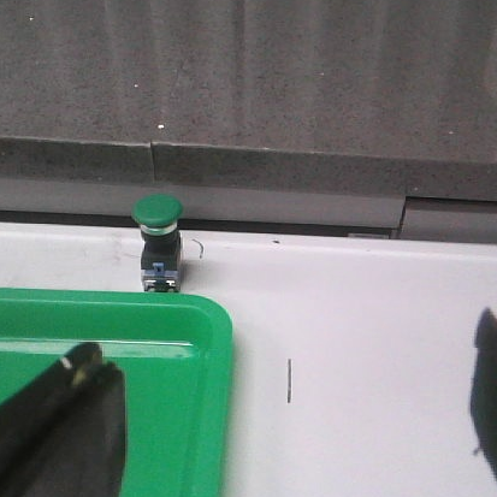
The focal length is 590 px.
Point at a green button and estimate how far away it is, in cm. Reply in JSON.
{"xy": [155, 211], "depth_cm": 45.5}
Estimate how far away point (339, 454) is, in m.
0.383
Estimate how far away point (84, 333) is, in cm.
44.1
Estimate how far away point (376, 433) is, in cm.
39.6
